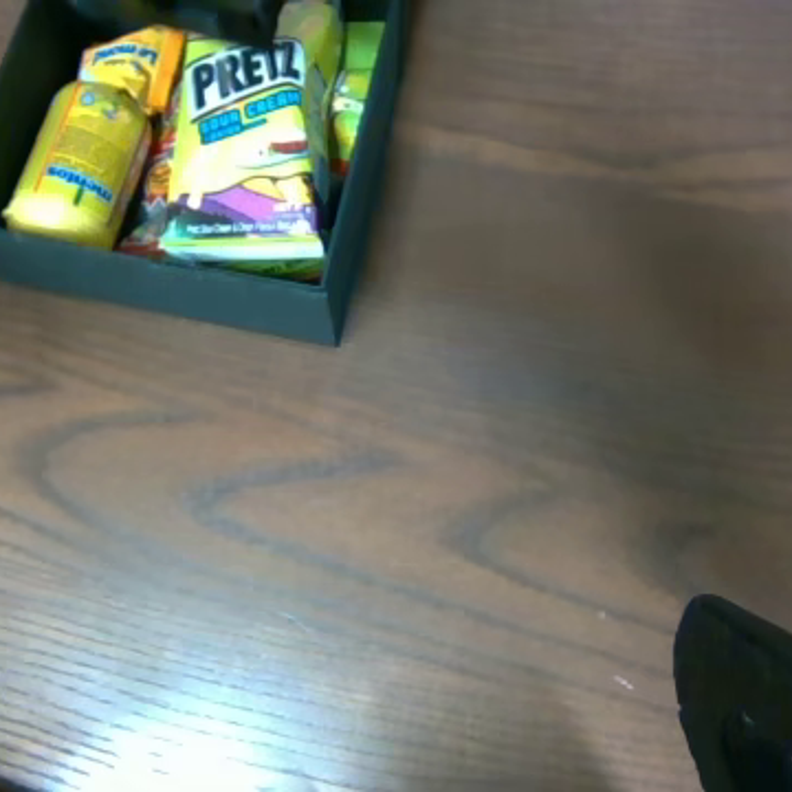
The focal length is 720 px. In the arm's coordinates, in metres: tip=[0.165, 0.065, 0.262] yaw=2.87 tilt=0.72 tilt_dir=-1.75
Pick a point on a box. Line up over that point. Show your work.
Box: at (291, 309)
Going straight down, the gripper lands at: (362, 618)
Error right in the picture: about -0.032 m
Error up in the picture: about 0.145 m
Picture right, in the arm's axes = (cos(yaw), sin(yaw)) = (cos(2.87), sin(2.87)) = (-0.963, 0.268)
Picture up, in the arm's axes = (-sin(yaw), cos(yaw)) = (-0.268, -0.963)
Move = error right * picture right + error up * picture up = -0.032 * (-0.963, 0.268) + 0.145 * (-0.268, -0.963) = (-0.008, -0.148) m
Goal = tip + move = (0.165, 0.065) + (-0.008, -0.148) = (0.157, -0.083) m
Distance to move = sqrt((-0.008)^2 + (-0.148)^2) = 0.148 m
Lined up to begin with (within 0.02 m)? 0.148 >= 0.02, so no
